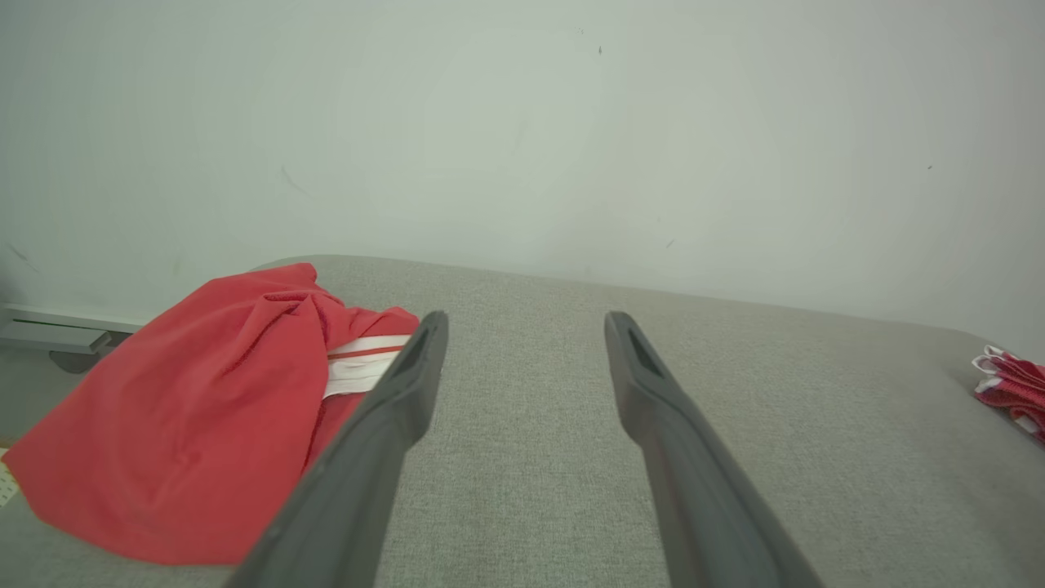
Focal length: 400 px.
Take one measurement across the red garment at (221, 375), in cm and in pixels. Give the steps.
True size: about 19.9 cm
Opposite edges: (95, 544), (306, 264)
Apparent size = sqrt((306 - 95)^2 + (544 - 264)^2) = 351 px
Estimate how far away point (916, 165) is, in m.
0.563
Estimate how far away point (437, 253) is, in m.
0.595
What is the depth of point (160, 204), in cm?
54.3
